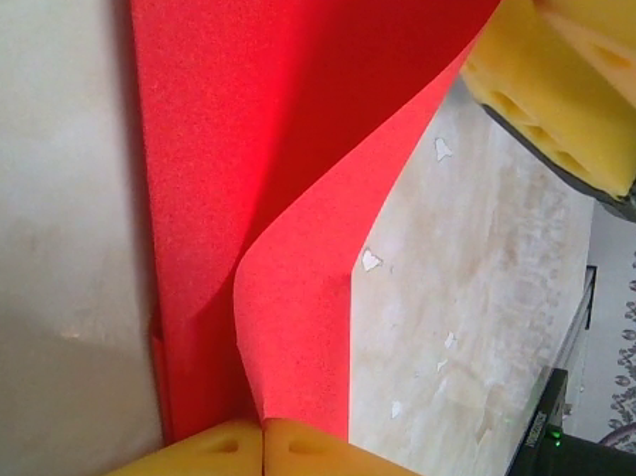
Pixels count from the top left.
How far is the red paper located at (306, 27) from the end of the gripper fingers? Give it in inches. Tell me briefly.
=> From the fingertips, the distance to the red paper located at (306, 27) comes to 2.7 inches.
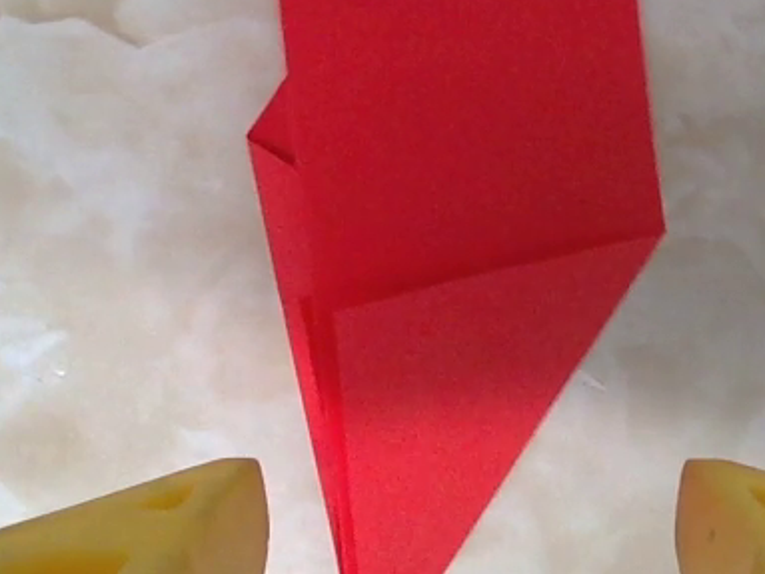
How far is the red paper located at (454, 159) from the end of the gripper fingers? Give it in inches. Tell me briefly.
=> From the fingertips, the distance to the red paper located at (454, 159) comes to 4.0 inches.
